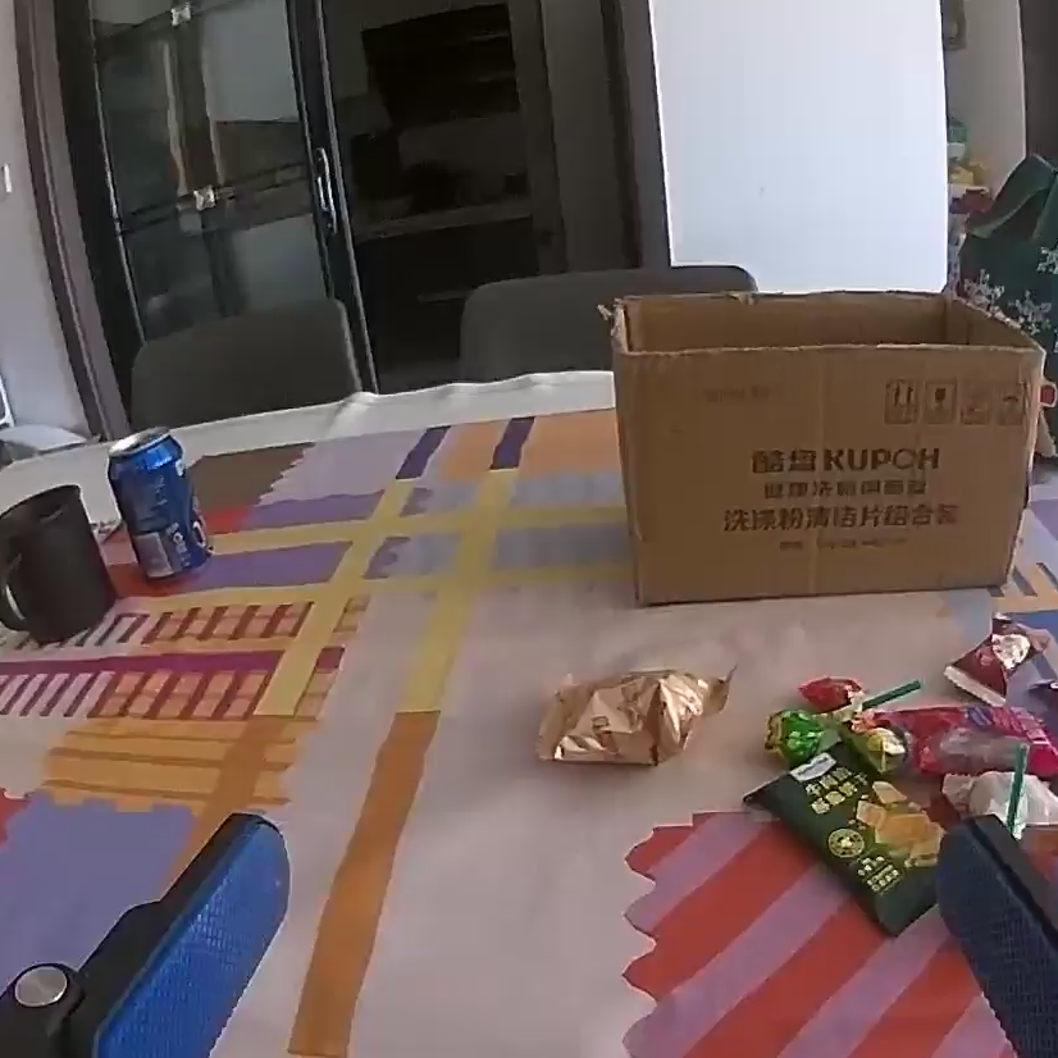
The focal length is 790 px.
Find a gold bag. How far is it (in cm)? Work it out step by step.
Pixel: (623, 716)
Endpoints: (542, 718), (703, 718)
Size in pixels = 703 - 542 = 161 px
Physical size ~ 7.2 cm
Depth = focal length * physical size / size in pixels = 790 * 7.2 / 161 = 35.3 cm
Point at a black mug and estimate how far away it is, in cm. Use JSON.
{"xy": [49, 562], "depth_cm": 46.5}
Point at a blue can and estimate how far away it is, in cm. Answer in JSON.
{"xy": [158, 502], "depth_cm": 51.2}
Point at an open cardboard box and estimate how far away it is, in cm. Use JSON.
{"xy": [821, 470], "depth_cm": 40.0}
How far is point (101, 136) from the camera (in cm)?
143.4
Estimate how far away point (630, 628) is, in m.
0.440
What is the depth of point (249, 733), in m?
0.386
